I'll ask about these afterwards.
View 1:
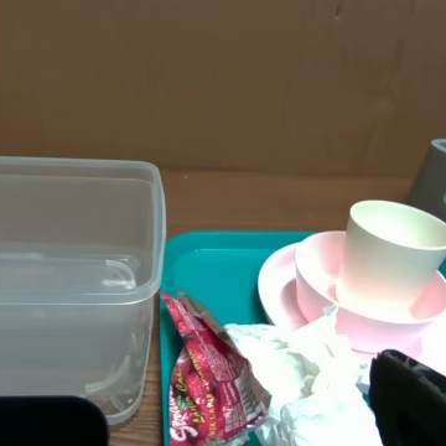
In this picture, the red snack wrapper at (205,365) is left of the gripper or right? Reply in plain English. To line up with the red snack wrapper at (205,365), the gripper must shift right.
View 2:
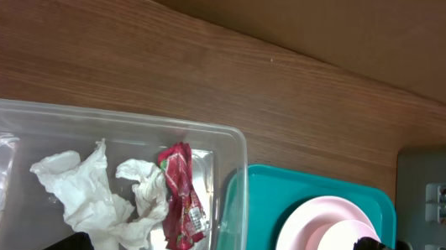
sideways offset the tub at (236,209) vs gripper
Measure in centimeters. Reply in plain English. The sideways correction needed to align the end effector with the tub at (236,209) is 1.4 centimeters to the right.
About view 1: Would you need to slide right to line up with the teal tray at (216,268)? yes
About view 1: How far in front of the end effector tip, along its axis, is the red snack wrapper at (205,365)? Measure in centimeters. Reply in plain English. The fingertips would draw even with the red snack wrapper at (205,365) after a forward move of 11.8 centimeters.
